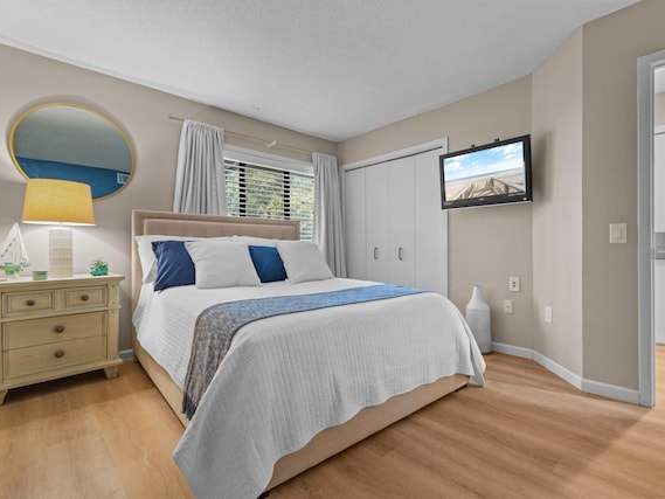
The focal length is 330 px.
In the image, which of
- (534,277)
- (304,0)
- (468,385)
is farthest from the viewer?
(534,277)

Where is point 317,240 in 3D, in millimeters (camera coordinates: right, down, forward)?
(-198, -128, 4514)

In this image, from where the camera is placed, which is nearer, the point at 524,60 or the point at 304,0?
the point at 304,0

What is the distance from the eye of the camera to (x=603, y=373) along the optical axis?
7.09 feet

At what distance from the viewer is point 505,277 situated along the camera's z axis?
3089mm

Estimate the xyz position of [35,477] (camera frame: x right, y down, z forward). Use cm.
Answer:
(-131, 101, 151)

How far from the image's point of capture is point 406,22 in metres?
2.22

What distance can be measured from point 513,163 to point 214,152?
9.62ft

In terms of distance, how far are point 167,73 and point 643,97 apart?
3.57 m

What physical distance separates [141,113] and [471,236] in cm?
344

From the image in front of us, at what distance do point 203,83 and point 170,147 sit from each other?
73 cm

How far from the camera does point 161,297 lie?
2.39 m

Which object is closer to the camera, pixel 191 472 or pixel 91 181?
pixel 191 472

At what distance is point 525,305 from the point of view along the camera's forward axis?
295 cm

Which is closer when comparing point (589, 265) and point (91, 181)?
point (589, 265)

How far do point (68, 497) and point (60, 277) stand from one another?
5.54 feet

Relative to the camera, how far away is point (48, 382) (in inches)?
103

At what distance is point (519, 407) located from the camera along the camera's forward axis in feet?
6.67

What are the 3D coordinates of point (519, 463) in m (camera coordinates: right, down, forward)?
(0.88, 1.01, 1.50)

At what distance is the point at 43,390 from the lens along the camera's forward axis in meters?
2.45

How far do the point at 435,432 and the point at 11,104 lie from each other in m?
3.78

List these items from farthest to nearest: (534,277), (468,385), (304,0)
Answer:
(534,277) > (468,385) > (304,0)

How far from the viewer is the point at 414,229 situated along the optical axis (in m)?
3.92
